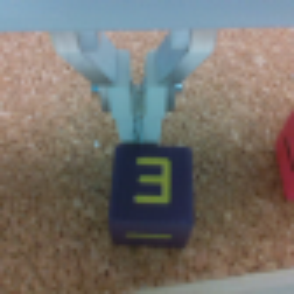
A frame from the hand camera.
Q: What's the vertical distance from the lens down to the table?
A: The camera is at 173 mm.
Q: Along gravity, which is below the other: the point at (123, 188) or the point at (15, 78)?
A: The point at (15, 78) is lower.
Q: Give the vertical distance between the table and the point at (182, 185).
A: Its height is 37 mm.
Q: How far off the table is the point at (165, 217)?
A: It's 35 mm up.
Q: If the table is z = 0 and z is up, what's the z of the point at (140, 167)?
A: Its height is 37 mm.
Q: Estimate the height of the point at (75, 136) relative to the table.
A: It's 0 mm up.
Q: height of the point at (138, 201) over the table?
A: It's 35 mm up.
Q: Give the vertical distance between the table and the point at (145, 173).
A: Its height is 37 mm.
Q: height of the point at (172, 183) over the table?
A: It's 37 mm up.
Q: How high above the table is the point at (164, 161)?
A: Its height is 38 mm.
